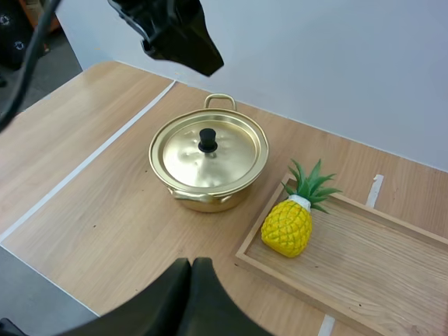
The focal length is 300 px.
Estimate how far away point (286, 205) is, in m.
0.380
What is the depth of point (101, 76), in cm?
68.5
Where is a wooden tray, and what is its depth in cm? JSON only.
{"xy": [394, 280], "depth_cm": 37.5}
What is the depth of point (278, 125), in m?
0.568
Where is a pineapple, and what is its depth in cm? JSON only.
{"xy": [285, 229], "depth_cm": 36.0}
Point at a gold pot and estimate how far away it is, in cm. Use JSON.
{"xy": [208, 153], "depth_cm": 42.0}
